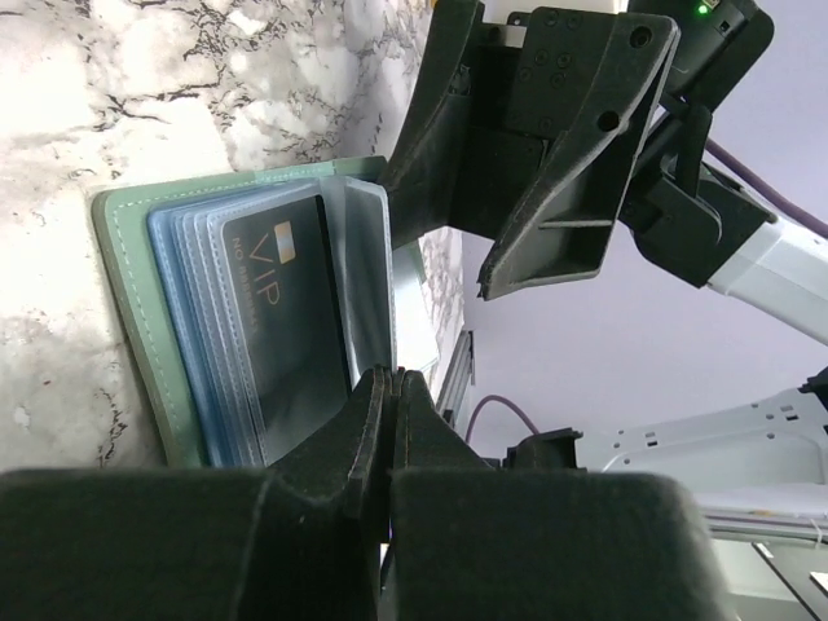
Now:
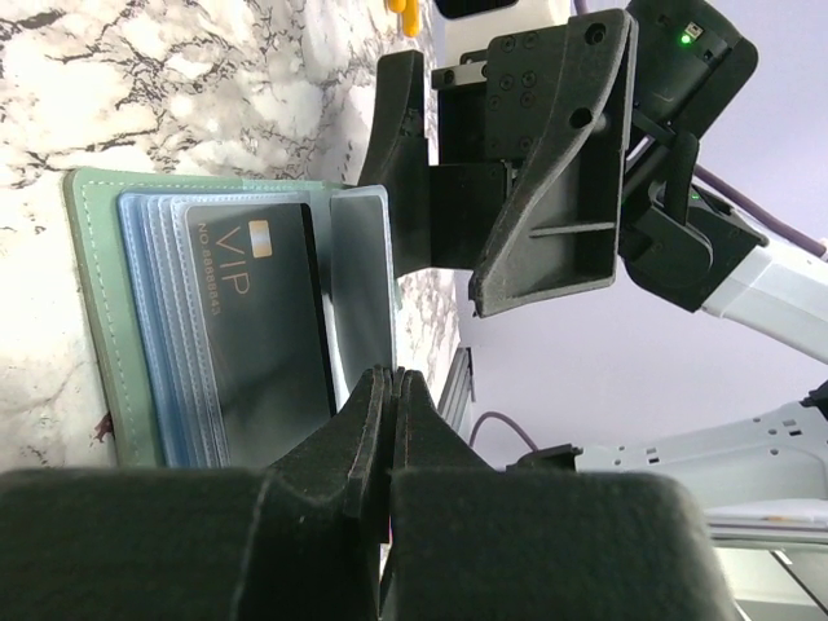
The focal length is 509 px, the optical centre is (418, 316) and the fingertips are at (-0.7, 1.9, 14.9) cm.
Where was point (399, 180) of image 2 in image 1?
[439, 140]
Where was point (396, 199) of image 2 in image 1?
[434, 159]
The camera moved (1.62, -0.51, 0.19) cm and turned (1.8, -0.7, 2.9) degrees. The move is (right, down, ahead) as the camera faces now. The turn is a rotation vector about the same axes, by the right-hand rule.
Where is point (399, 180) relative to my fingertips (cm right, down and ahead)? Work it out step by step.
In image 1: (439, 140)
Lens distortion: small
Corrected for the turn = (439, 140) rotated by (-1.8, 0.7, -2.9) degrees = (437, 157)
Shift in x = 437 - 399 = 38 px
Pixels from centre = 437 - 418 = 19 px
Depth = (focal length * move right - pixels from centre * move ahead) / shift = (509 * 1.62 - 19 * 0.19) / 38 = (824.58 - 3.61) / 38 = 820.97 / 38 = 21.6 cm
Right of the camera = (x - centre x) * depth / focal length = (399 - 418) * 21.6 / 509 = -0.8 cm
Down from the camera = (y - centre y) * depth / focal length = (180 - 316) * 21.6 / 509 = -5.8 cm
Offset = (right, down, depth) - fingertips = (-0.8, -5.8, 21.6) - (-0.7, 1.9, 14.9) = (-0.1, -7.7, 6.7) cm
Between the fingers? no
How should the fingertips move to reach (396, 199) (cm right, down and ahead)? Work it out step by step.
In image 1: (434, 159)
Lens distortion: small
Corrected for the turn = (434, 159) rotated by (-1.8, 0.7, -2.9) degrees = (433, 176)
Shift in x = 433 - 396 = 37 px
Pixels from centre = 433 - 418 = 15 px
Depth = (focal length * move right - pixels from centre * move ahead) / shift = (509 * 1.62 - 15 * 0.19) / 37 = (824.58 - 2.85) / 37 = 821.73 / 37 = 22.2 cm
Right of the camera = (x - centre x) * depth / focal length = (396 - 418) * 22.2 / 509 = -1.0 cm
Down from the camera = (y - centre y) * depth / focal length = (199 - 316) * 22.2 / 509 = -5.1 cm
Offset = (right, down, depth) - fingertips = (-1.0, -5.1, 22.2) - (-0.7, 1.9, 14.9) = (-0.3, -7.0, 7.3) cm
Between the fingers? no
